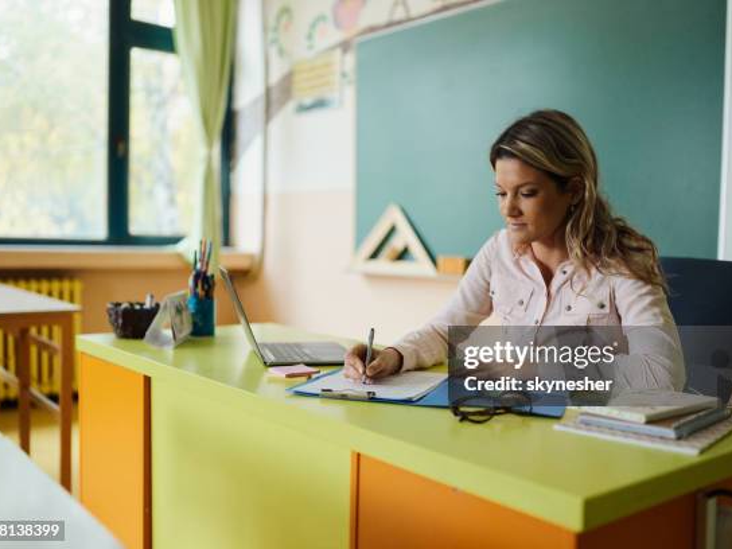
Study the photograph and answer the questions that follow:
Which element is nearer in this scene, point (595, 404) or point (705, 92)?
point (595, 404)

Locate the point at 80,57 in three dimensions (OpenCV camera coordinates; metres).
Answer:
(-1.56, -1.19, 4.18)

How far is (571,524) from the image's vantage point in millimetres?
801

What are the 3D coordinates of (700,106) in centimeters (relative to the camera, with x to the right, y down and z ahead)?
(108, -54, 245)

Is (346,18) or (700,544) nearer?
(700,544)

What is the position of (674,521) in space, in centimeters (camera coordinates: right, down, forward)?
(39, 32, 97)

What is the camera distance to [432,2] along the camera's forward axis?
131 inches

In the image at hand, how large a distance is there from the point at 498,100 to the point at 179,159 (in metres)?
2.22

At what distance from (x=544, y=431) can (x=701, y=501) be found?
217 mm

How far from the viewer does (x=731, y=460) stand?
39.0 inches

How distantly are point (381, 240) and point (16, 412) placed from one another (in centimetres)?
204

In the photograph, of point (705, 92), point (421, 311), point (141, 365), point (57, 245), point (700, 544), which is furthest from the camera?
point (57, 245)

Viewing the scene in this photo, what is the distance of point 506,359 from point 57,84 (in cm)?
345

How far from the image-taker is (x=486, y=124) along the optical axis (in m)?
3.10

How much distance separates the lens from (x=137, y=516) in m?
1.74

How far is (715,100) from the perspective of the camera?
2.41 m

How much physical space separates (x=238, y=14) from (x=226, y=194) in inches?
42.8

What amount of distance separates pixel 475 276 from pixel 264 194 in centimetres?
290

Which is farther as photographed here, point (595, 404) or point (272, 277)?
point (272, 277)

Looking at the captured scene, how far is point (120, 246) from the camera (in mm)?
4371

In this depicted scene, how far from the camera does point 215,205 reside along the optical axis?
4451 mm

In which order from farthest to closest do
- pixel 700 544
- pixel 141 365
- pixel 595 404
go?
pixel 141 365
pixel 595 404
pixel 700 544

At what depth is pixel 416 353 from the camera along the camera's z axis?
1.55 meters
